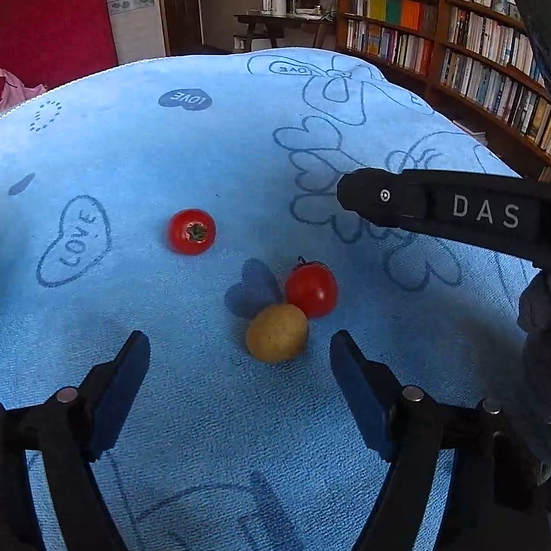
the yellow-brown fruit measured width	3 cm.
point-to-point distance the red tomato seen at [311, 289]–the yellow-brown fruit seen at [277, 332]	3 cm.
